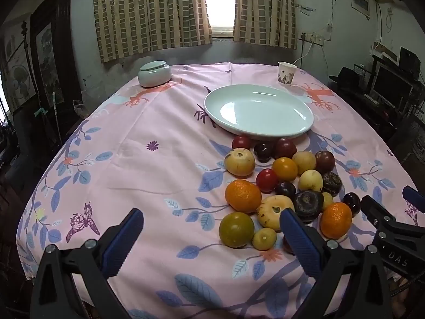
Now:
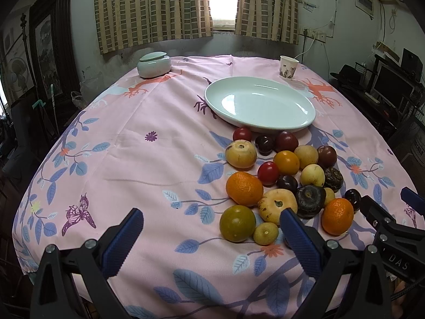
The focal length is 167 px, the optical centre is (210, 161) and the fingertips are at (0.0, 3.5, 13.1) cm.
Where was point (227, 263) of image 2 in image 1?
[226, 267]
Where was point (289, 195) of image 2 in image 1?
[286, 201]
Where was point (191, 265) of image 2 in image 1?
[192, 270]
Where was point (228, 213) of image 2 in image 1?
[228, 220]
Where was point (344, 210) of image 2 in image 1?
[342, 214]
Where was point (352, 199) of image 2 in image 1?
[350, 203]
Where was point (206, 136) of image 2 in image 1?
[206, 145]
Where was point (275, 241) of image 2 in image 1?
[273, 246]
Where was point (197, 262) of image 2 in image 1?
[198, 267]
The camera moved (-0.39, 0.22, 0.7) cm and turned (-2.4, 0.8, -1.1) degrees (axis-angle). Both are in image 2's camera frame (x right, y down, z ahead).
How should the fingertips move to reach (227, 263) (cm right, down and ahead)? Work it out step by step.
Same point in image 1: (226, 267)
Lens distortion: too large to triangulate
Depth by eye ≈ 14.0 cm
Right of the camera ≈ 1.6 cm
Down from the camera ≈ 9.9 cm
Offset = (right, down, depth) − fingertips = (1.6, 9.9, 14.0) − (0.0, 3.5, 13.1) = (1.6, 6.4, 0.9) cm
Between the fingers? no
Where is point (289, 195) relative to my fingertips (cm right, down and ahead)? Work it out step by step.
Same point in image 1: (286, 201)
Lens distortion: too large to triangulate
Depth by eye ≈ 17.4 cm
Right of the camera ≈ 9.0 cm
Down from the camera ≈ 4.0 cm
Offset = (right, down, depth) − fingertips = (9.0, 4.0, 17.4) − (0.0, 3.5, 13.1) = (9.0, 0.5, 4.3) cm
Between the fingers? no
